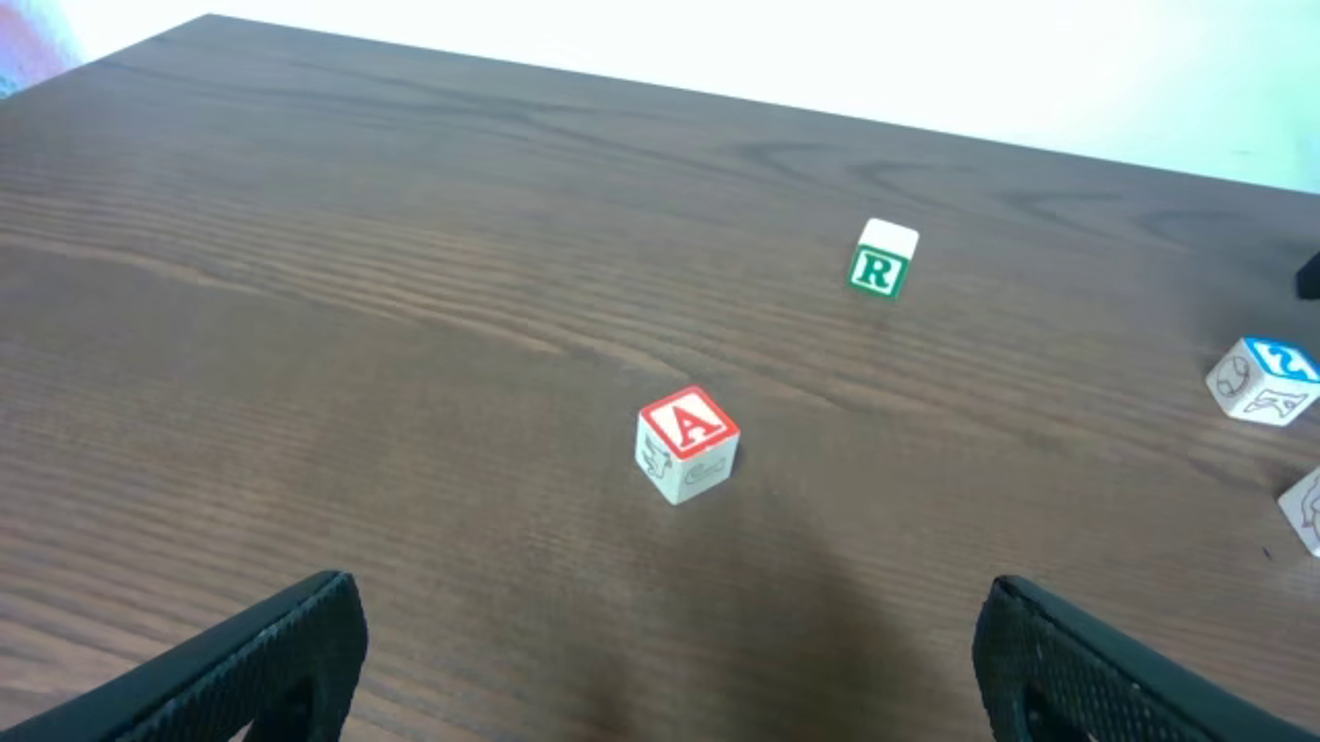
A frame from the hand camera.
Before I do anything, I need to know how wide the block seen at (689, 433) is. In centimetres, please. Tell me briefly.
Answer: 4.1 cm wide.
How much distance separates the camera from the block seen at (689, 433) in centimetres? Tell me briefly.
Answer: Looks like 26.1 cm.
